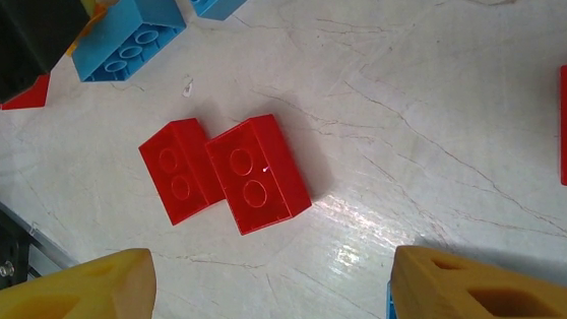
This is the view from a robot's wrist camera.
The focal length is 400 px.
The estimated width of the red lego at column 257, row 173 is 1.4 in.
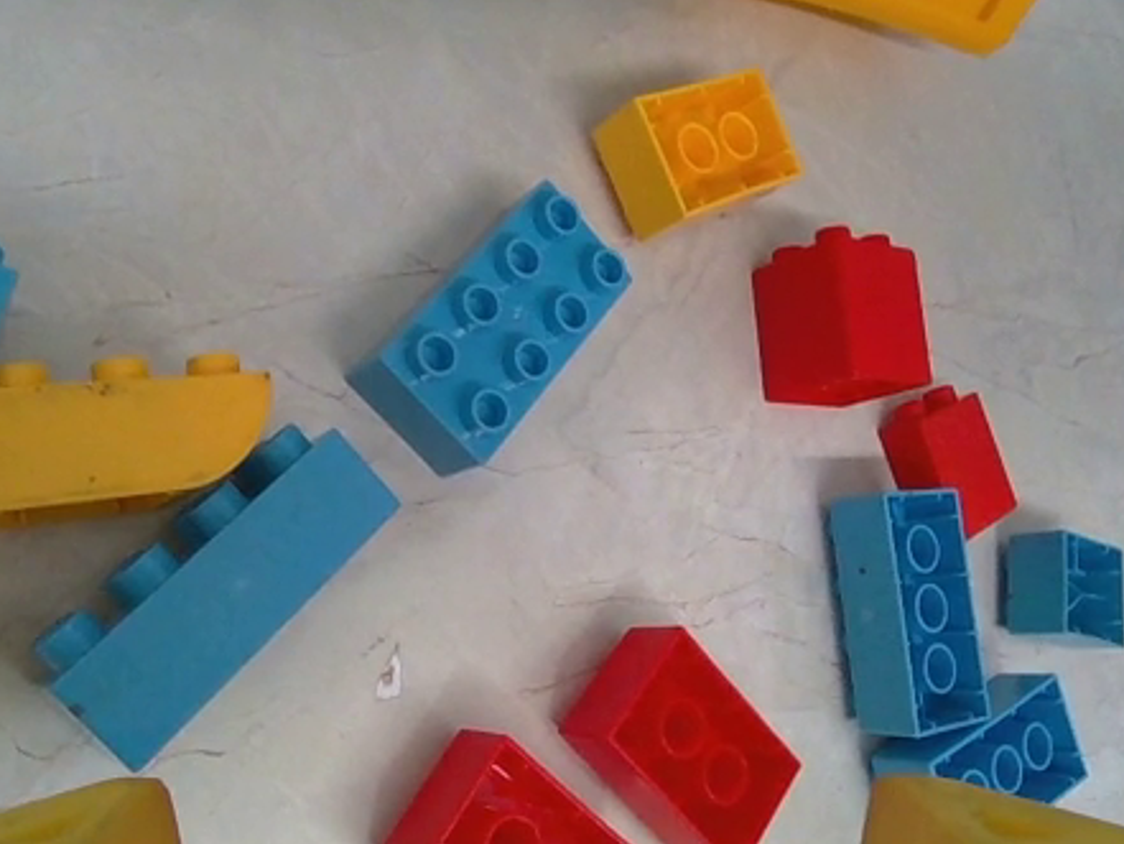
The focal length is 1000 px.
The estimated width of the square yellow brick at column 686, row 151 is 1.3 in.
